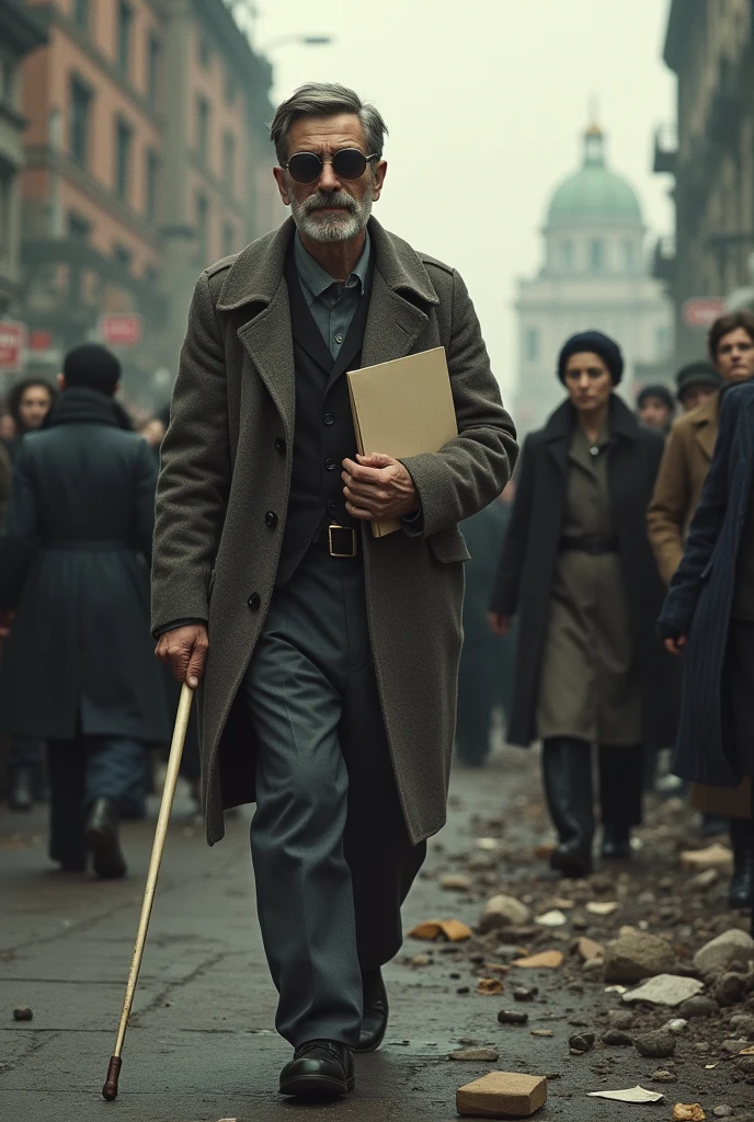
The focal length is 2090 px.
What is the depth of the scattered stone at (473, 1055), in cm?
475.0
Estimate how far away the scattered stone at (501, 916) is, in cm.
702.3
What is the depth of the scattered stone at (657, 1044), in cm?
481.6
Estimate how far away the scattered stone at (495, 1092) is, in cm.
412.9
